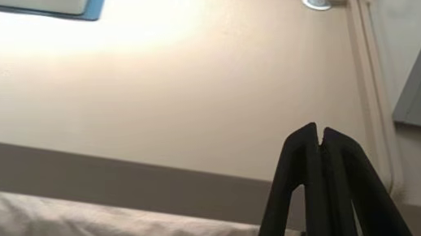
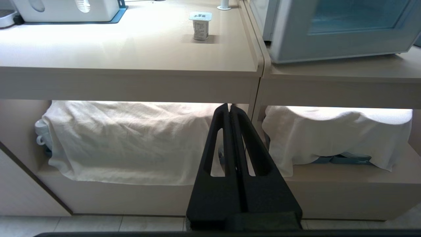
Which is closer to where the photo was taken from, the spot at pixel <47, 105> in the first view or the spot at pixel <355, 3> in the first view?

the spot at pixel <47, 105> in the first view

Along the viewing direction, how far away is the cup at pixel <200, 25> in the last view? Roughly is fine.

roughly 593 mm

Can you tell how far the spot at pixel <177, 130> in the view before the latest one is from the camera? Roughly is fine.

roughly 703 mm

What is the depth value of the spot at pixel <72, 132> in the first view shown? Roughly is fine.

roughly 681 mm

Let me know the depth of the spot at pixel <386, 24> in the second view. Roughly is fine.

roughly 519 mm

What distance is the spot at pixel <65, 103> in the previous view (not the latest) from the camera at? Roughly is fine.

roughly 722 mm

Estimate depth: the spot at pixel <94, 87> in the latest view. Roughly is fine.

roughly 532 mm

